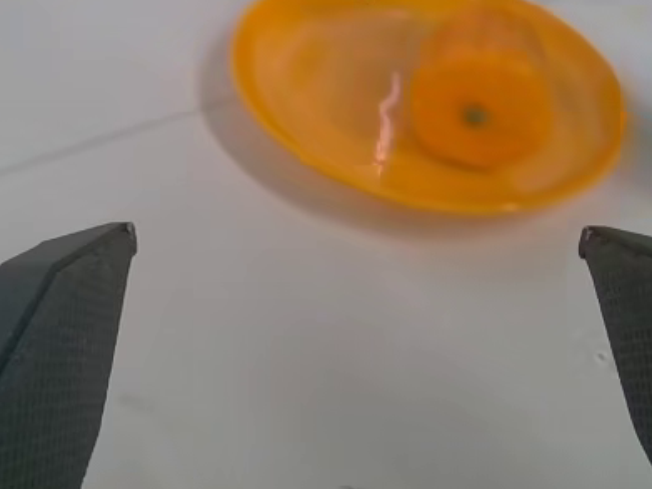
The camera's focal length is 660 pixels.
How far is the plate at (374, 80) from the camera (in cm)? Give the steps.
Physical size ≈ 18.7 cm
Edge pixels: (228, 53), (623, 127)
Size in pixels = √((623 − 228)² + (127 − 53)²) = 402 px
Distance = focal length × physical size / size in pixels = 660 × 18.7 / 402 = 30.7 cm
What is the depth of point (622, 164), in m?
0.314
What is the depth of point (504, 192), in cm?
28.2
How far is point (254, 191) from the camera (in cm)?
27.7
